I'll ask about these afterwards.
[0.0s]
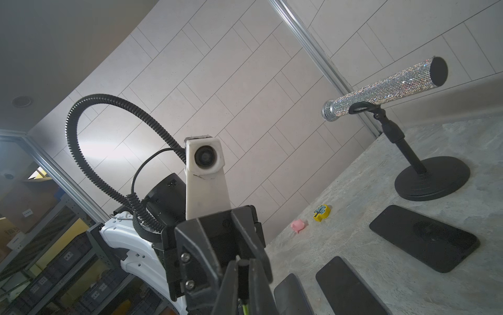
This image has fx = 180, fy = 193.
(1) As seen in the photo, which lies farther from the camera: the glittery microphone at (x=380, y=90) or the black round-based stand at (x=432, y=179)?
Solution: black round-based stand
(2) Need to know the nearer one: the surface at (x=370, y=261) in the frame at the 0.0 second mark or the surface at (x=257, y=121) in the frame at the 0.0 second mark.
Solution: surface at (x=370, y=261) in the frame at the 0.0 second mark
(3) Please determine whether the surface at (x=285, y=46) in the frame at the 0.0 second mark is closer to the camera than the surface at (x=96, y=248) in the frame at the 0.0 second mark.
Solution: No
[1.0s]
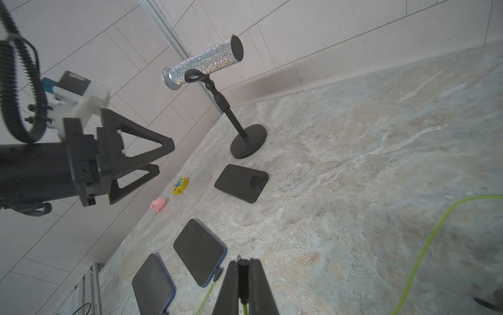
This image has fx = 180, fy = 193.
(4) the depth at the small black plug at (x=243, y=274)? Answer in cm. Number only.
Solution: 8.8
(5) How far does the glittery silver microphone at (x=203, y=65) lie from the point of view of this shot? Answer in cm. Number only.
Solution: 34.9
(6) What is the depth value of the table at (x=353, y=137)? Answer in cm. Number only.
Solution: 31.7
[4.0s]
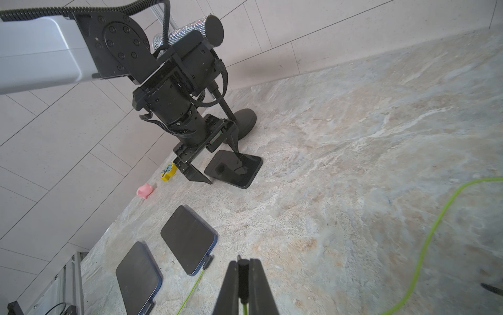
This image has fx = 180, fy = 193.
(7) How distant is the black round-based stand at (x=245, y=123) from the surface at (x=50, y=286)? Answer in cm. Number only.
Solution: 72.6
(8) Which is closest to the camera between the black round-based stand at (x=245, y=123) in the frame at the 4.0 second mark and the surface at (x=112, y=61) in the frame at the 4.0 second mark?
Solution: surface at (x=112, y=61) in the frame at the 4.0 second mark
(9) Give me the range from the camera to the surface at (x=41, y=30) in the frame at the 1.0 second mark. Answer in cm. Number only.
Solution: 47.1
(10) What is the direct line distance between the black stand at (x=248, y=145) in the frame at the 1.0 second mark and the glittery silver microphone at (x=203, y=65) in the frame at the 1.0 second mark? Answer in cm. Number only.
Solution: 20.4
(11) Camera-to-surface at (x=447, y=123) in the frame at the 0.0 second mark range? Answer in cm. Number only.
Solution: 47.2
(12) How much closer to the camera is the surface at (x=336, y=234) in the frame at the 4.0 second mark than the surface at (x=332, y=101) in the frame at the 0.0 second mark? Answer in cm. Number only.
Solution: 20.3
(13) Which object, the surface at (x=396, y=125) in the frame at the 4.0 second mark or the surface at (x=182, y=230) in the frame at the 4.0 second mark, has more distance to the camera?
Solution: surface at (x=182, y=230) in the frame at the 4.0 second mark
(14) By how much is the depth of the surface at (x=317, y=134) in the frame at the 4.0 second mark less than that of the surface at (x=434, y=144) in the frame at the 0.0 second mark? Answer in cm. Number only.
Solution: 10.9
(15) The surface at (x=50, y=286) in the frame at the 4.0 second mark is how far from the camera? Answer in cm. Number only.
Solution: 52.1
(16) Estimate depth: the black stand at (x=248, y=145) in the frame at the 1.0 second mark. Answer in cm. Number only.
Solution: 47.2
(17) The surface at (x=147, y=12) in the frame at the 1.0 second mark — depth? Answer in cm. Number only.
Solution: 61.0
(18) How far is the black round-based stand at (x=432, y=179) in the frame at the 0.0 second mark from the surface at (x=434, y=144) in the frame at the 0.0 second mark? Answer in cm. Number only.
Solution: 14.1
